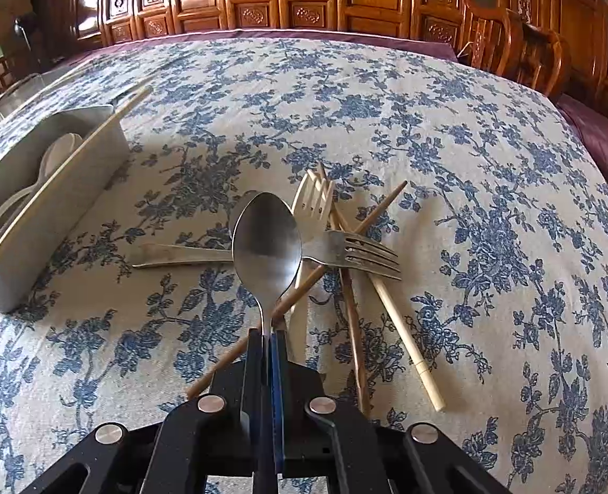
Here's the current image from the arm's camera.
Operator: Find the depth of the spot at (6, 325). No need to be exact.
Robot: I'd estimate 16cm.
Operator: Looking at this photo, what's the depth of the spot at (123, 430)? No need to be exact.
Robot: Maybe 6cm.
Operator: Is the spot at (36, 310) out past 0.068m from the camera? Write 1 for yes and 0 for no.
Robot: 1
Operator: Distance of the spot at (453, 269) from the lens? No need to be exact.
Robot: 20cm or so.
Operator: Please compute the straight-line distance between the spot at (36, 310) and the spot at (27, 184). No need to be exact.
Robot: Somewhere around 18cm.
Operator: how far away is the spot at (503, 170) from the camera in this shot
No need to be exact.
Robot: The camera is 27cm from the spot at (503, 170).
